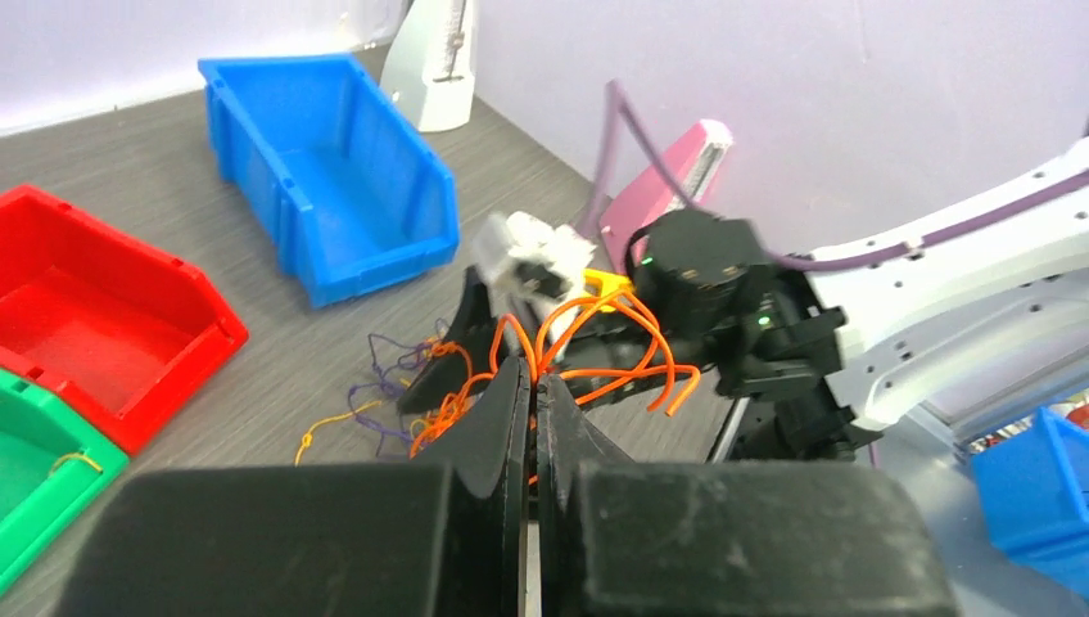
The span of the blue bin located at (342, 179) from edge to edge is 170 mm.
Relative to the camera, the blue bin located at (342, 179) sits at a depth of 627 mm.
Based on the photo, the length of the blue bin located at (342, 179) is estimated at 251 mm.
